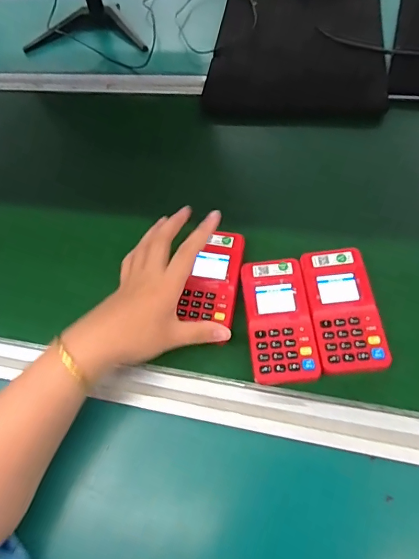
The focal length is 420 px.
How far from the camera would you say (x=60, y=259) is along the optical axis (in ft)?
2.022

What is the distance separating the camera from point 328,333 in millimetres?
405

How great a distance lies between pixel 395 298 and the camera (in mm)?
758

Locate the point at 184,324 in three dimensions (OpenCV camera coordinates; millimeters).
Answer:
(-23, 40, 381)

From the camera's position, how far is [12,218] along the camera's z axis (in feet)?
1.752

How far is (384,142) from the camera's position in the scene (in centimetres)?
70.7

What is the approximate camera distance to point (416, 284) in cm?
74.6

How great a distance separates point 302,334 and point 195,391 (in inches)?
4.52

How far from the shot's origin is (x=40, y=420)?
0.346m

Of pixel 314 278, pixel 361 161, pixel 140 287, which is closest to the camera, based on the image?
pixel 140 287

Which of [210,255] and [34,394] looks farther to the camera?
[210,255]

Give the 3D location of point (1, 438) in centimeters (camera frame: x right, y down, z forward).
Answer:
(-16.3, 12.4, 33.0)

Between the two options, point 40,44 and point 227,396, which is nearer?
point 227,396

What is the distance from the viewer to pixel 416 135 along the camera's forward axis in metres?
0.693

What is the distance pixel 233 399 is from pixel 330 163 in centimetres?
52.1

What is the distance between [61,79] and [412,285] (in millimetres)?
699

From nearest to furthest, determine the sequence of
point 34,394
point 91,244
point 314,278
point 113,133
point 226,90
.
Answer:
point 34,394 < point 314,278 < point 226,90 < point 91,244 < point 113,133

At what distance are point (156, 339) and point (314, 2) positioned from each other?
0.595 metres

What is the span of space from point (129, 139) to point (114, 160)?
73mm

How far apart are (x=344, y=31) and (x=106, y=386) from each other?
594mm

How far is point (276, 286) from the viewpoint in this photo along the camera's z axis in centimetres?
42.9

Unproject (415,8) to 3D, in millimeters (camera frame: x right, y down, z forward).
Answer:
(320, -420, 635)

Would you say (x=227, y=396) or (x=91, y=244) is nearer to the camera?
(x=227, y=396)
